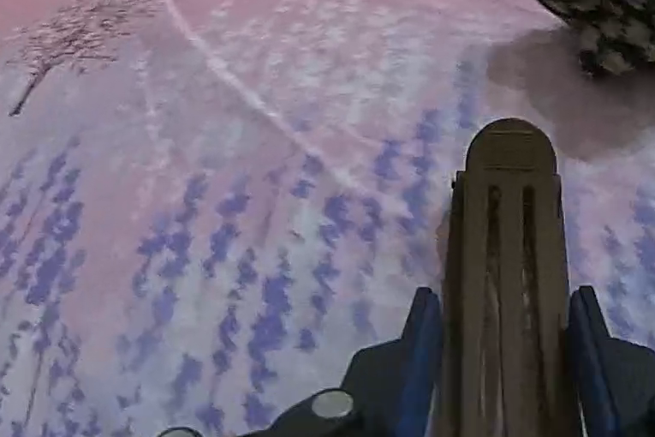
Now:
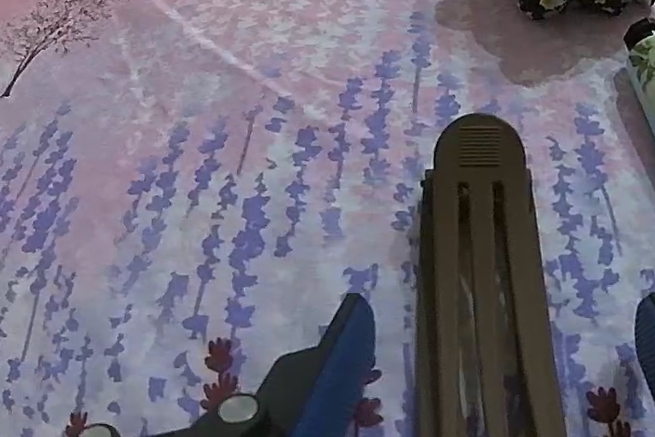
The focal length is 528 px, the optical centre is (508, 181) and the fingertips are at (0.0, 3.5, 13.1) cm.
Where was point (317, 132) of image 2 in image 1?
[348, 203]
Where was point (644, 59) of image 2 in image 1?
out of view
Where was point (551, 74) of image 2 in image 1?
[610, 147]
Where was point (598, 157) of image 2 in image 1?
out of view
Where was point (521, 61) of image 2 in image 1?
[577, 128]
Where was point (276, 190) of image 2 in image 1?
[302, 272]
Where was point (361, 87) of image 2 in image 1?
[400, 151]
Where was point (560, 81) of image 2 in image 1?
[620, 158]
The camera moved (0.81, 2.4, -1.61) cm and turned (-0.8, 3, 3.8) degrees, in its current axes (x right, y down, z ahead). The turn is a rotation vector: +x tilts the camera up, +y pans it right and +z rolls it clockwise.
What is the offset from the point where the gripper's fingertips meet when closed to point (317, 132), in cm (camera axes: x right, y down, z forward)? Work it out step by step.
In image 1: (348, 203)
Lens distortion: small
With the camera's turn undone = (348, 203) rotated by (0.8, -3, -3.8) degrees = (319, 208)
Disparity in y = 208 − 132 = 76 px
Pixels from centre = 208 − 181 = 27 px
Depth = (focal length × move down − pixels from centre × move ahead) ÷ disparity = (528 × 2.4 − 27 × (-1.61)) ÷ 76 = (1267.2 − (-43.47)) ÷ 76 = 1310.67 ÷ 76 = 17.2 cm
Right of the camera ≈ -6.5 cm
Down from the camera ≈ -1.7 cm
Offset = (right, down, depth) − fingertips = (-6.5, -1.7, 17.2) − (0.0, 3.5, 13.1) = (-6.5, -5.2, 4.1) cm
Between the fingers? no
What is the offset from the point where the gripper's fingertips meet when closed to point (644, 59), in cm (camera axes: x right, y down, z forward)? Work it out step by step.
In image 1: out of view, so can't triangulate
Depth ≈ 17.4 cm
Right of the camera ≈ 4.7 cm
Down from the camera ≈ -4.2 cm
Offset = (right, down, depth) − fingertips = (4.7, -4.2, 17.4) − (0.0, 3.5, 13.1) = (4.7, -7.7, 4.3) cm
Between the fingers? no
